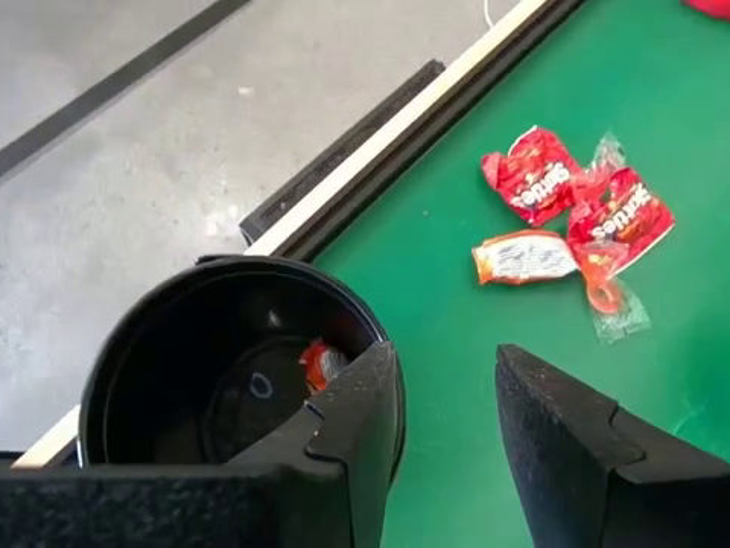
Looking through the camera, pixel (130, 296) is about 49.2 in away.
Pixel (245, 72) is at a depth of 57.5 in.
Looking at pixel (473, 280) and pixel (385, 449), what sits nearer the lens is pixel (385, 449).
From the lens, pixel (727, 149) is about 15.4 in away.
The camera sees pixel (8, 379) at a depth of 47.2 in.
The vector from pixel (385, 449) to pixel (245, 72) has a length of 60.9 in.
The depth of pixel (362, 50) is 57.6 in.
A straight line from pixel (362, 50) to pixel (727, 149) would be 49.1 in long.
